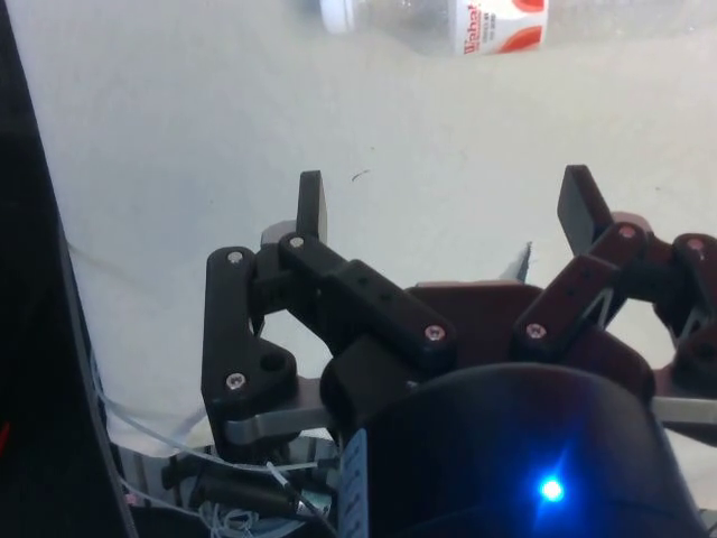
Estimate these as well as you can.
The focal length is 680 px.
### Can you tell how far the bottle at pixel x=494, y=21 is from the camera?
0.364 m

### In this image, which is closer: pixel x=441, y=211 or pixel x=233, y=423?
Pixel x=233, y=423

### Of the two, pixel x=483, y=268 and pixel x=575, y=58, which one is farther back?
Pixel x=483, y=268

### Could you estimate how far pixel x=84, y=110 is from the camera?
0.474 m

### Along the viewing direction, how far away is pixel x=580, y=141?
0.491 m

